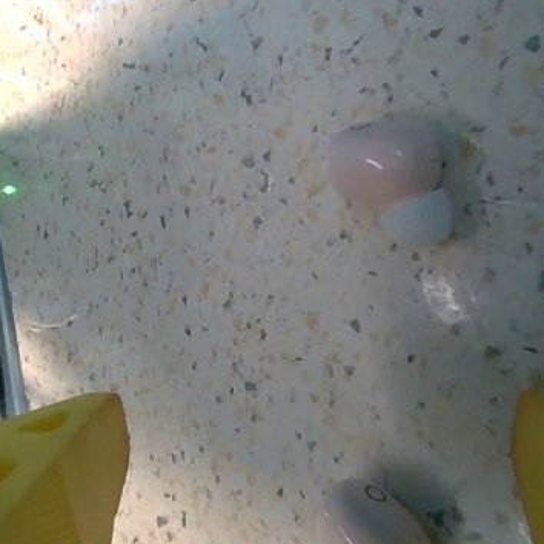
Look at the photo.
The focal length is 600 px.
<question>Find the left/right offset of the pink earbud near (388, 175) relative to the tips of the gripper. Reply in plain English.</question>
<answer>Should be 0.5 inches right.</answer>
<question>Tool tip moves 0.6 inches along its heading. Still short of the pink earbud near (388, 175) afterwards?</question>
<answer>yes</answer>
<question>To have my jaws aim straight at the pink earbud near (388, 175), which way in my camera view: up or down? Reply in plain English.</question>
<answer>The gripper should go up.</answer>
